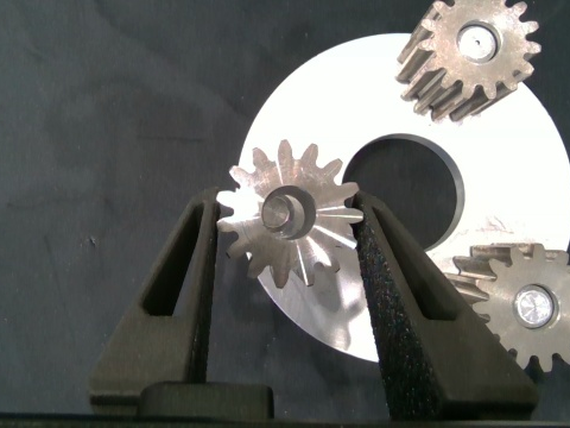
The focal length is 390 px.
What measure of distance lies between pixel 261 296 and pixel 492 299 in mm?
86

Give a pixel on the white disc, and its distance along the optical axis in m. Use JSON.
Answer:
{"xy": [538, 178], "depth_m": 0.166}

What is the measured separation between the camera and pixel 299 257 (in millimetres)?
108

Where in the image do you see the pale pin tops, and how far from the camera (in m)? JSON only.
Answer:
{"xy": [477, 42], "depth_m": 0.144}

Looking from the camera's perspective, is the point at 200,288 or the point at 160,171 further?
the point at 160,171

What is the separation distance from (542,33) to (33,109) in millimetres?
233

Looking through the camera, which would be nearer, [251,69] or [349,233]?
[349,233]

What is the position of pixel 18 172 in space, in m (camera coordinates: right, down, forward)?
(-0.122, -0.019, 0.166)

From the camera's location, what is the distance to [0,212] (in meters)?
0.164

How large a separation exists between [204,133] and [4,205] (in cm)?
9.8

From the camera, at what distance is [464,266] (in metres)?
0.158

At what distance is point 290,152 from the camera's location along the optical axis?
4.35 inches

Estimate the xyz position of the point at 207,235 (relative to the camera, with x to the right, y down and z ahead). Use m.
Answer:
(-0.020, 0.006, 0.096)

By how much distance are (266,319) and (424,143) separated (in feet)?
0.335

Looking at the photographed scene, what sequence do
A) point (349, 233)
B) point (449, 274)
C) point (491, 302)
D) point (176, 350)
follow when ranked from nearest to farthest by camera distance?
point (176, 350), point (349, 233), point (491, 302), point (449, 274)

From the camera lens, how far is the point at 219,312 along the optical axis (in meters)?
0.166

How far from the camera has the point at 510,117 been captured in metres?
0.168

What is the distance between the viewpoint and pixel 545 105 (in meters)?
0.178

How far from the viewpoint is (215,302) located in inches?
6.53
